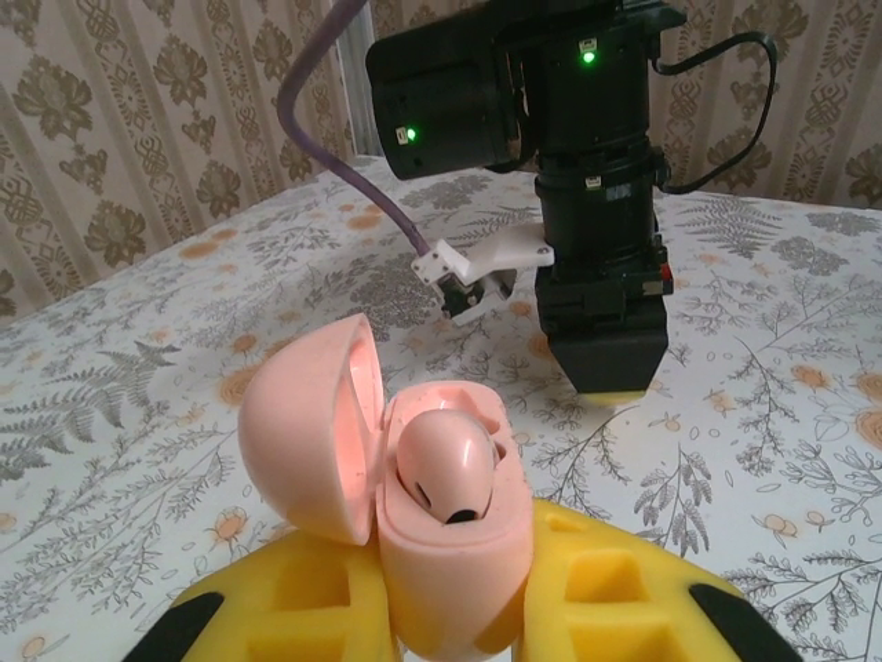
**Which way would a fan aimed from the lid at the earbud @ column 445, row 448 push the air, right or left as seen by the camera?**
right

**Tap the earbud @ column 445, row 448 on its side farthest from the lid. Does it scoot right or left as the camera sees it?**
left

